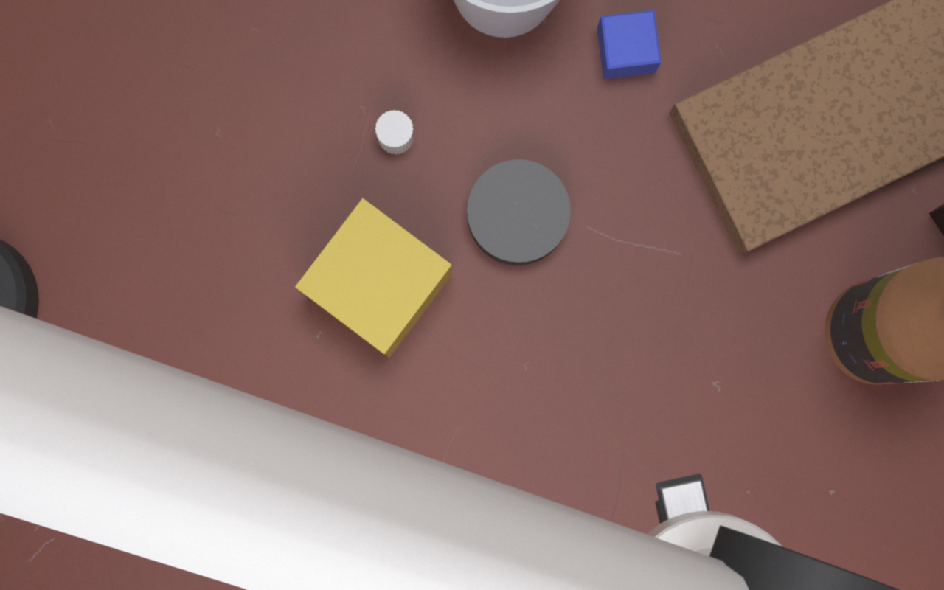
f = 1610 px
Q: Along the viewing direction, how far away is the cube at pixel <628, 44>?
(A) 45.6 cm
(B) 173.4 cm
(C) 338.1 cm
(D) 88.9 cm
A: D
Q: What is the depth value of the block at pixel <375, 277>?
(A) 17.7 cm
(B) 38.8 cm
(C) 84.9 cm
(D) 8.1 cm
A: C
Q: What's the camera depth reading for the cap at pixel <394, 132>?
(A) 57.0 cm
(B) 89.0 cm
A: B
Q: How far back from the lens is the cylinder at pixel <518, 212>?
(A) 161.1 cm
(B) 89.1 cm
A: B
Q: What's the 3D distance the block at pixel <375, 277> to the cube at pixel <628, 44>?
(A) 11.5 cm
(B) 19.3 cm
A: B
